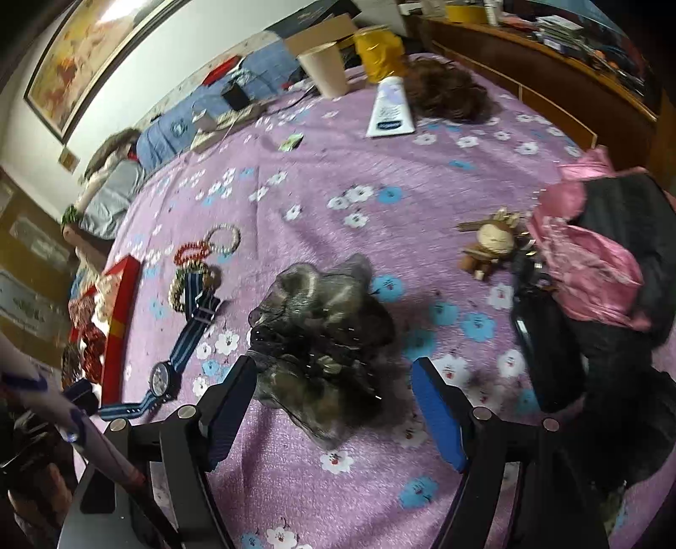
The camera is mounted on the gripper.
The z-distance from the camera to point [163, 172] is 0.57 m.
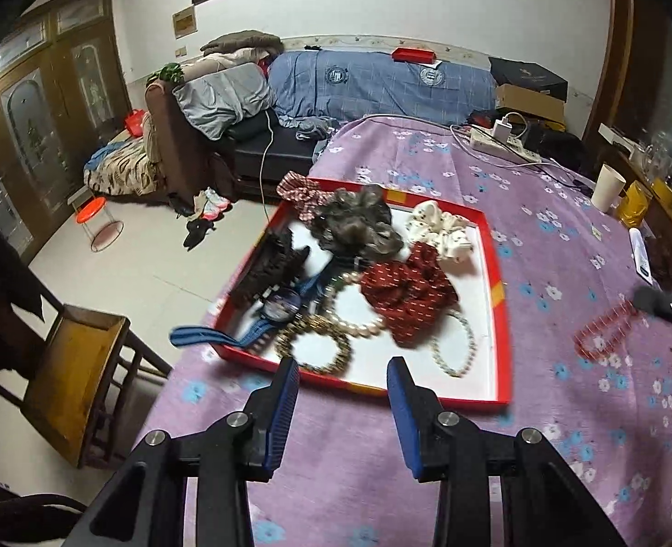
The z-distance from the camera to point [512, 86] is 0.91 m.
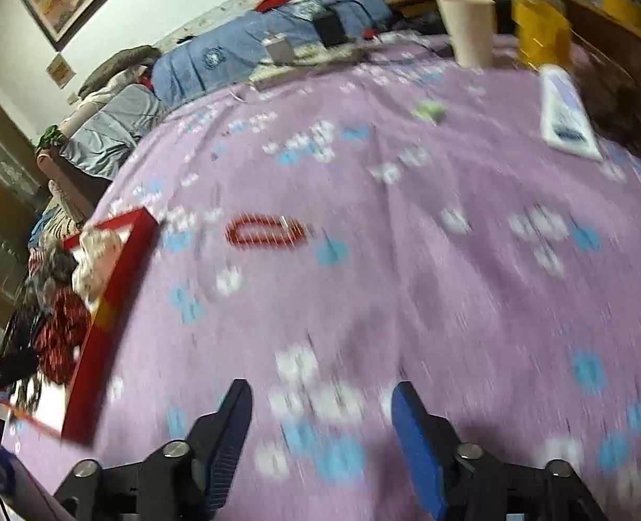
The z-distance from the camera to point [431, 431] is 0.08 m.
